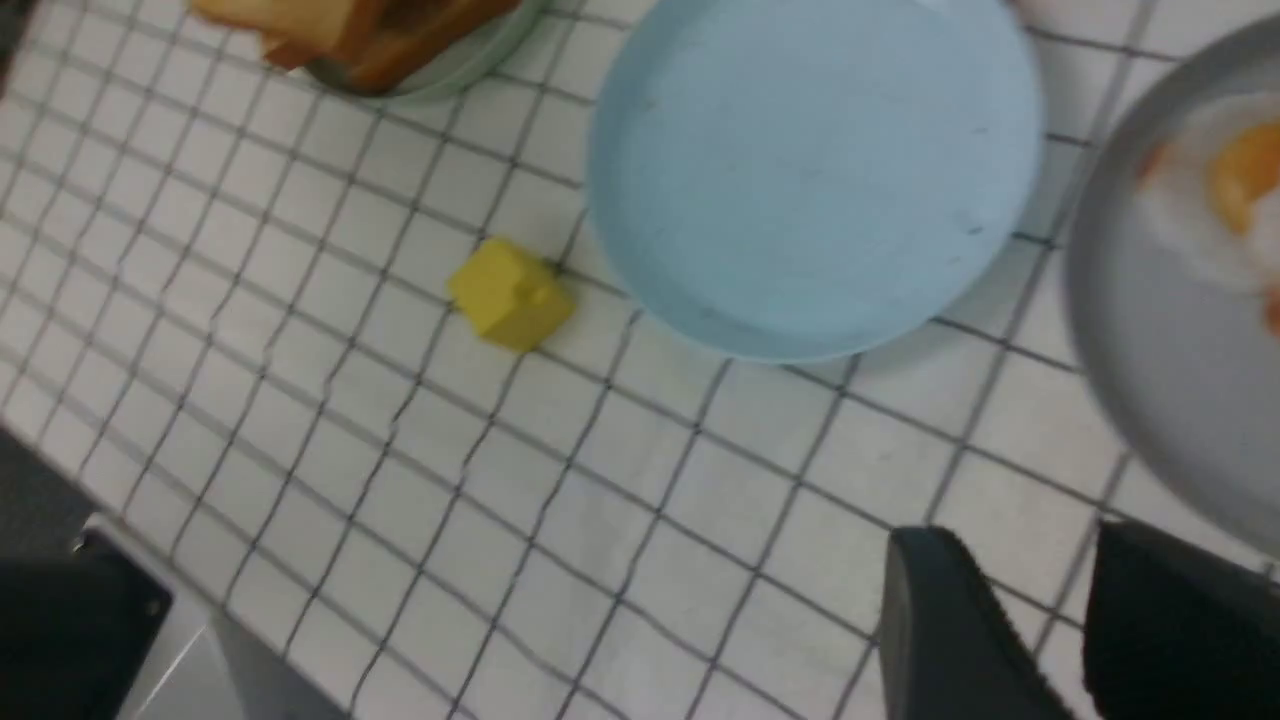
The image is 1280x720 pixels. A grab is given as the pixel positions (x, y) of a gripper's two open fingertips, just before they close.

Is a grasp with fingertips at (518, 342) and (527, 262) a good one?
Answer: No

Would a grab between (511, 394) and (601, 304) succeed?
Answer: No

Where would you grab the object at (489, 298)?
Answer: [[512, 397], [533, 209]]

